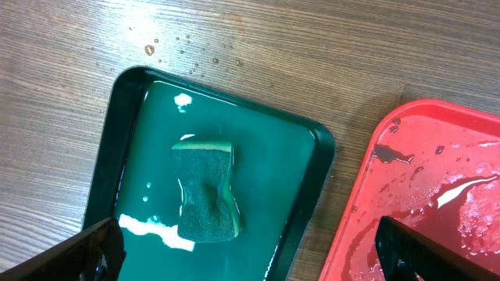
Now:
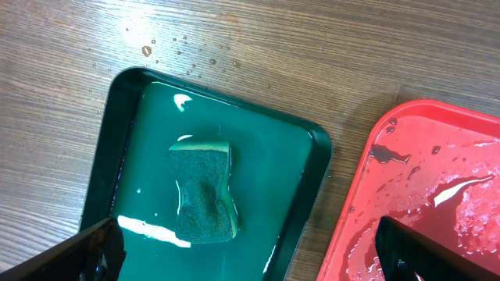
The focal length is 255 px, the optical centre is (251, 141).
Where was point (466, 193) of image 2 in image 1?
[469, 193]
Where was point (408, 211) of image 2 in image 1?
[411, 212]
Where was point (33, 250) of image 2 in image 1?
[37, 249]
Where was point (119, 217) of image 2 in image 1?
[122, 216]
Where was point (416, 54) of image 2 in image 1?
[420, 53]
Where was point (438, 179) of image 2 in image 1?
[442, 180]
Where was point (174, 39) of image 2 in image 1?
[177, 38]
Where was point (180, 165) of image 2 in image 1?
[183, 164]
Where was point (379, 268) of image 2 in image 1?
[380, 268]
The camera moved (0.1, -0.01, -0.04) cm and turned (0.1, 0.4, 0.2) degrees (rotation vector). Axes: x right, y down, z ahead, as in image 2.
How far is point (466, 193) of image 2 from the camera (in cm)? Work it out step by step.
In image 1: (469, 193)
Lens distortion: small
Without the rotation = (469, 193) rotated by (-0.1, -0.4, -0.2) degrees = (466, 192)
Disparity in y = 192 - 193 = -1 px, too small to triangulate
Depth ≈ 24.3 cm
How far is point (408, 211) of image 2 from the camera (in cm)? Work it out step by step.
In image 1: (411, 212)
Lens distortion: small
Without the rotation = (411, 212) rotated by (-0.1, -0.4, -0.2) degrees = (409, 212)
Disparity in x = 409 - 408 = 1 px, too small to triangulate
Depth ≈ 24.8 cm
